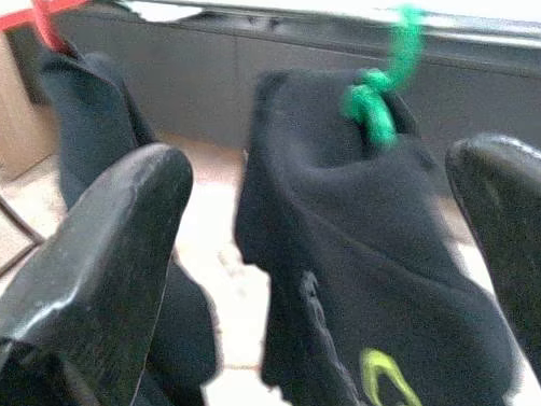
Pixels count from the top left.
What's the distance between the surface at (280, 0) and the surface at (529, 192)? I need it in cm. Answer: Around 13.7 cm
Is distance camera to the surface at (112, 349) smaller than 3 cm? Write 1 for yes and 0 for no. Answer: 0
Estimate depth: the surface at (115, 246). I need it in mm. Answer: Around 64 mm
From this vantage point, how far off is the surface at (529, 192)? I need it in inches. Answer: Around 3.0 in
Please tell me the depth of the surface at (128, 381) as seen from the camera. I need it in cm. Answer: Around 6.9 cm
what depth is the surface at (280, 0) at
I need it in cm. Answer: Around 17.7 cm
